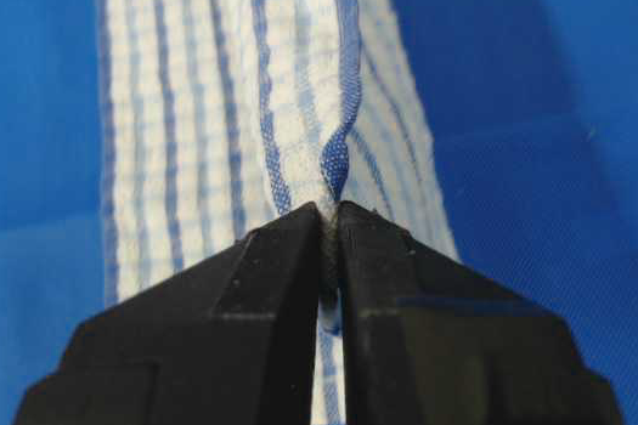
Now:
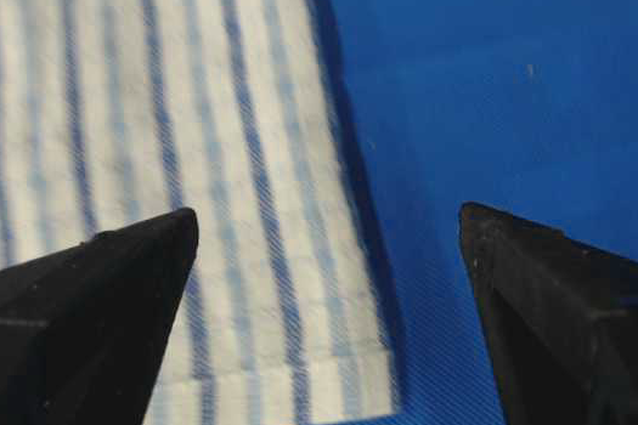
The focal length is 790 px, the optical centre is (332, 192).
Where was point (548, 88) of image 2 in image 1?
[612, 142]
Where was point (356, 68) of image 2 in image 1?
[452, 128]
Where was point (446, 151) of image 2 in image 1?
[526, 191]
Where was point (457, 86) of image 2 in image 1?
[535, 141]
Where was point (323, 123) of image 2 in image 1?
[424, 169]
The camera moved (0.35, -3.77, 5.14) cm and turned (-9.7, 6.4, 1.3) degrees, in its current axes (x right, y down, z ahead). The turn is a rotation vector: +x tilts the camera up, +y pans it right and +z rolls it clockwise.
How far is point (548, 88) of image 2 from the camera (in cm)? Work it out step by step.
Match in image 1: (612, 142)
Lens distortion: small
Without the rotation = (612, 142) rotated by (9.7, -6.4, -1.3) degrees = (519, 3)
Disparity in y = 3 − 88 = -85 px
Pixels from centre = 3 − 192 = -189 px
Depth = (focal length × move down − pixels from centre × move ahead) ÷ disparity = (790 × (-3.77) − (-189) × 5.14) ÷ (-85) = (-2978.3 − (-971.46)) ÷ (-85) = -2006.84 ÷ (-85) = 23.6 cm
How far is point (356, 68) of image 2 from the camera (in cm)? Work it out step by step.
Match in image 1: (452, 128)
Lens distortion: small
Without the rotation = (452, 128) rotated by (9.7, -6.4, -1.3) degrees = (362, -10)
Disparity in y = -10 − 68 = -78 px
Pixels from centre = -10 − 192 = -202 px
Depth = (focal length × move down − pixels from centre × move ahead) ÷ disparity = (790 × (-3.77) − (-202) × 5.14) ÷ (-78) = (-2978.3 − (-1038.28)) ÷ (-78) = -1940.02 ÷ (-78) = 24.9 cm
